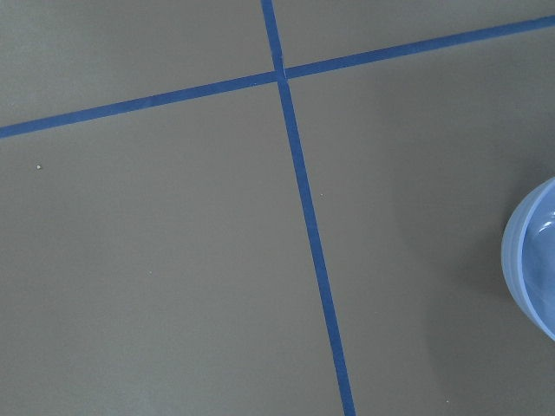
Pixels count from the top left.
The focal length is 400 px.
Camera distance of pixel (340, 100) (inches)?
14.3 inches.
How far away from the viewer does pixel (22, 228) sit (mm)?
366 millimeters.
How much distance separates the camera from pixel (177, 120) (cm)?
36.4 centimeters.
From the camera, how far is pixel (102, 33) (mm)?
366 millimeters.
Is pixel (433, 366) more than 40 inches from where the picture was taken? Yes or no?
No.
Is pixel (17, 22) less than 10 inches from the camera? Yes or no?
No.
